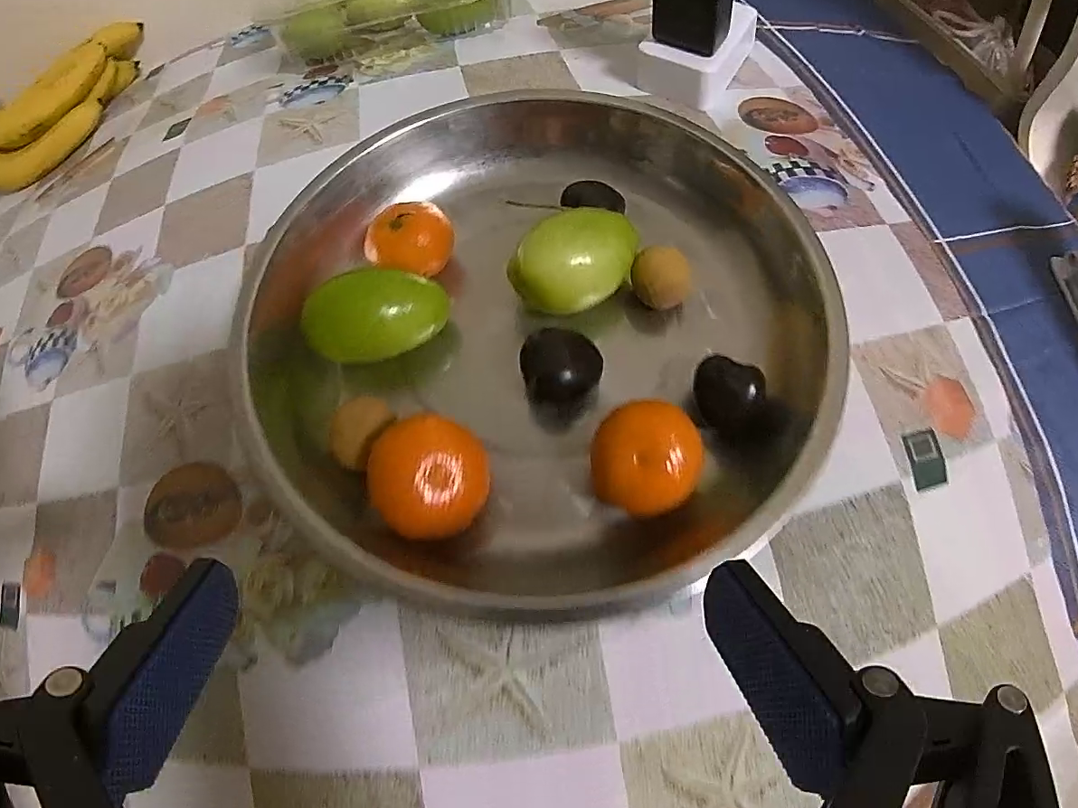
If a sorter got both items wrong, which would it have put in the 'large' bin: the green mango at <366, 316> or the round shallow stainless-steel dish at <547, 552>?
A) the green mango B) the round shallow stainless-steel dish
A
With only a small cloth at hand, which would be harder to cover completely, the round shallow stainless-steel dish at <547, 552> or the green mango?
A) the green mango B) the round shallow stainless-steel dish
B
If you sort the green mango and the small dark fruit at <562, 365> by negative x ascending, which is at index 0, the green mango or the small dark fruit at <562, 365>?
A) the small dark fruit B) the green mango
A
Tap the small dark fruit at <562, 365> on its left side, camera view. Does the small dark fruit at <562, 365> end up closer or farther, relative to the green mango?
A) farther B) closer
A
